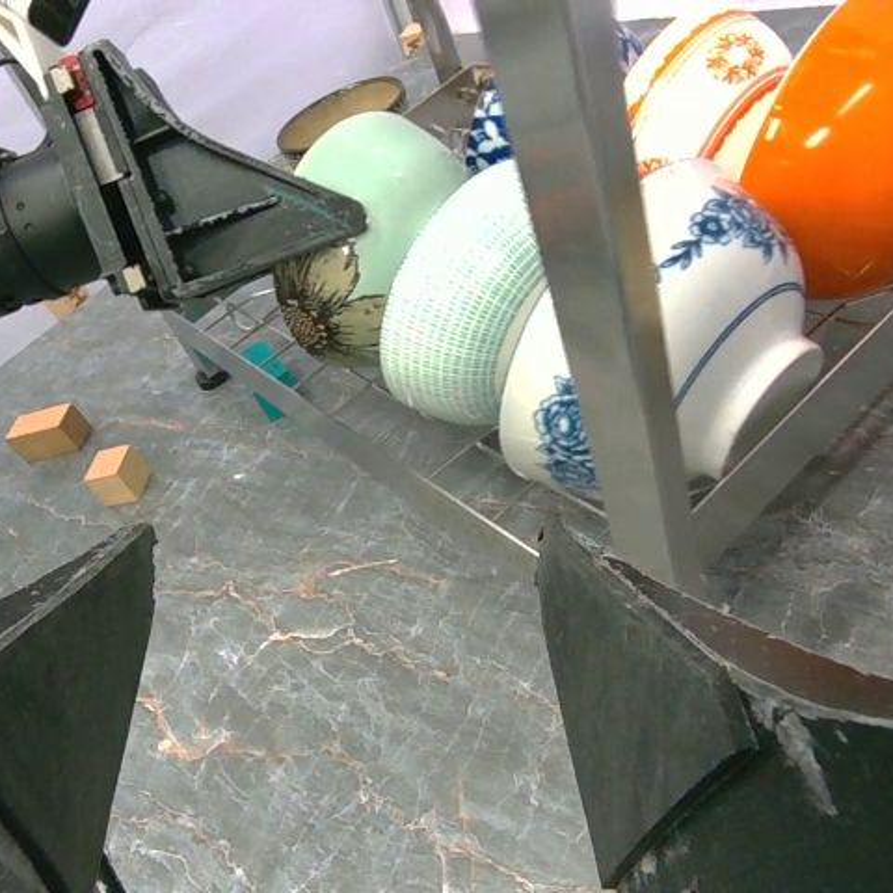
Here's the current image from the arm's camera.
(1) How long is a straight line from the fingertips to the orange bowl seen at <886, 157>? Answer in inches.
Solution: 8.9
